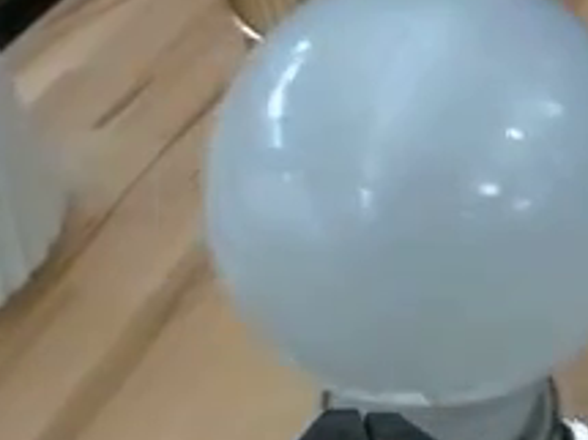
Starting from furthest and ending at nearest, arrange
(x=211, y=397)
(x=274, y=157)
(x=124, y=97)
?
(x=124, y=97) > (x=211, y=397) > (x=274, y=157)

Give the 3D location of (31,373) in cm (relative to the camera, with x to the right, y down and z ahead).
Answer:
(-8.4, 4.9, 27.6)

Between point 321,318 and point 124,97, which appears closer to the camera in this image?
point 321,318

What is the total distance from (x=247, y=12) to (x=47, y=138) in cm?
18.0

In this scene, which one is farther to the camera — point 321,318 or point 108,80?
point 108,80

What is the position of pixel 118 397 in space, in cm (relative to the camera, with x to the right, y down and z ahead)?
(-5.3, 5.4, 26.2)

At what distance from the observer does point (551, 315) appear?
4.51 inches

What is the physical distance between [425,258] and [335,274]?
0.038ft

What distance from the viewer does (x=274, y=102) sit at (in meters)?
0.12

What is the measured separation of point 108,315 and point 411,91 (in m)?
0.20

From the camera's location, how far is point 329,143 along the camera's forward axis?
0.368 feet

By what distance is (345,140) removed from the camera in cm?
11.1

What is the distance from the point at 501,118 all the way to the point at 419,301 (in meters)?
0.03

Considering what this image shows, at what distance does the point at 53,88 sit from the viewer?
0.41 meters

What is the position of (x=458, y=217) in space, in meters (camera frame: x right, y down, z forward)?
(0.020, 0.000, 0.109)

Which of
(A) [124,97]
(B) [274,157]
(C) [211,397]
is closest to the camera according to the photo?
(B) [274,157]

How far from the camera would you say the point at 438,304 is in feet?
0.37

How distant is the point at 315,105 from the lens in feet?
0.38

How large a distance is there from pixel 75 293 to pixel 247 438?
0.09 meters

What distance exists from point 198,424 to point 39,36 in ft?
0.91

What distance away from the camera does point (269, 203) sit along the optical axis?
0.376 feet

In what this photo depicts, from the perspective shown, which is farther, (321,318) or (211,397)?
(211,397)

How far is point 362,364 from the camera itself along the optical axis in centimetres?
11.9
